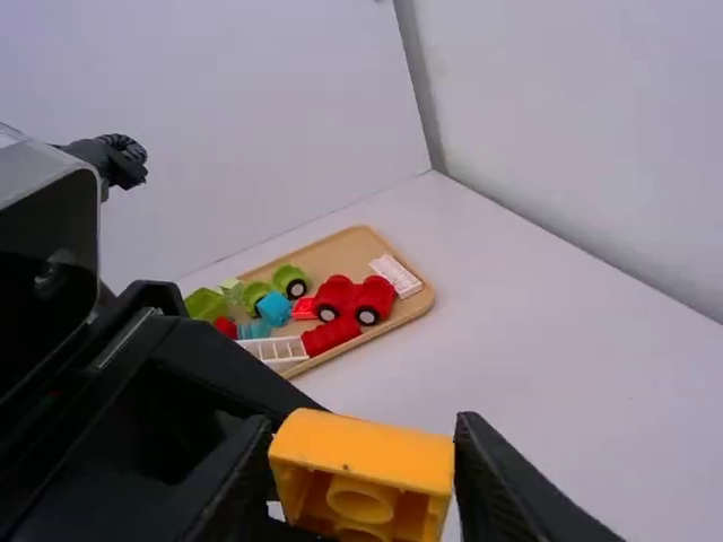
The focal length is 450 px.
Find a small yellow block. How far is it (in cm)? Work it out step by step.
Pixel: (363, 445)
Edge pixels: (270, 463), (449, 499)
Size in the image = sqrt((449 - 270)^2 + (499 - 463)^2) = 183 px
Physical size: about 3.3 cm
Depth = focal length * physical size / size in the image = 450 * 3.3 / 183 = 8.1 cm
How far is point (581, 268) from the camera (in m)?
0.496
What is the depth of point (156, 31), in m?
0.623
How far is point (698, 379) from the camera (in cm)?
34.5
